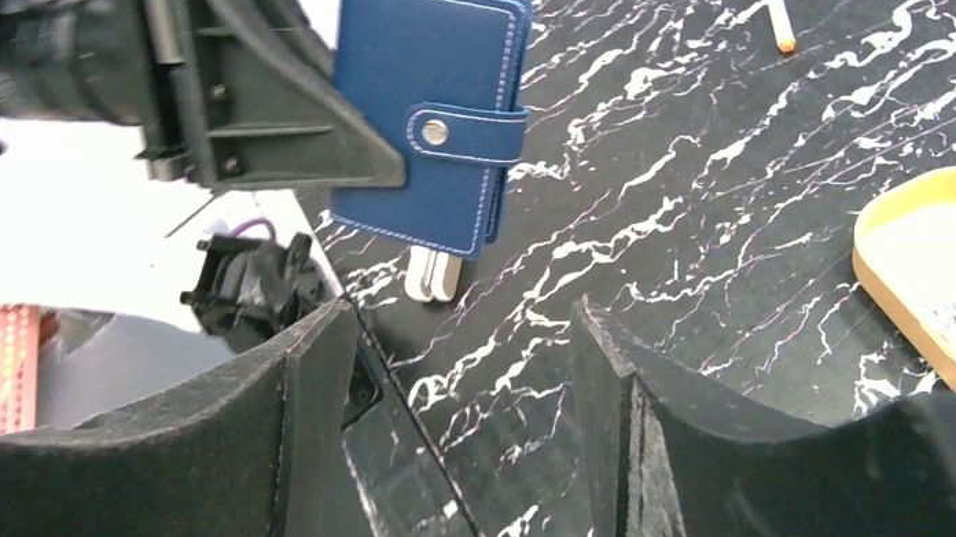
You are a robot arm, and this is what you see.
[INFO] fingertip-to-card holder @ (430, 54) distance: 0.12 m
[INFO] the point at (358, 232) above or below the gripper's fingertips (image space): above
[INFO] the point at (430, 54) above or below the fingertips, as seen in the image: above
